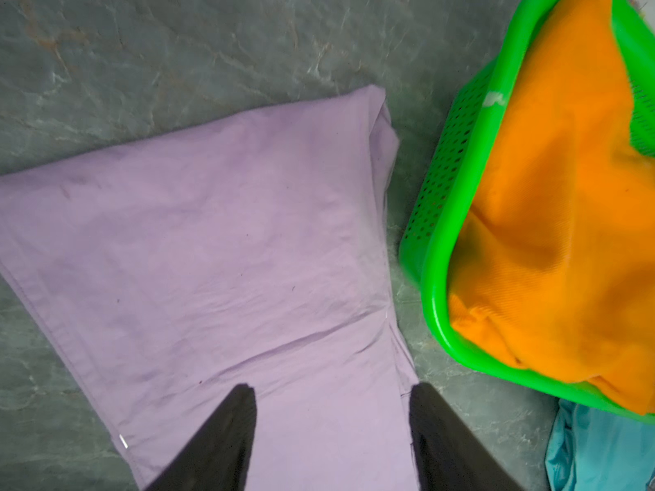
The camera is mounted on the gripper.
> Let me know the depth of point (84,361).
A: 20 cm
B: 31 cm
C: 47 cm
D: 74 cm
A
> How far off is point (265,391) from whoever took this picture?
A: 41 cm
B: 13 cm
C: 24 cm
C
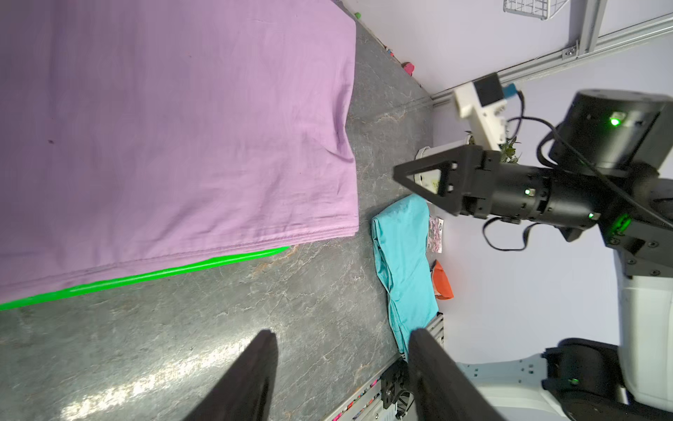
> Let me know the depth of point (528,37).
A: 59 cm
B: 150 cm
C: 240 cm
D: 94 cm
A
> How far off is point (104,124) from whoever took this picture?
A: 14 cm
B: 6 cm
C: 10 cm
A
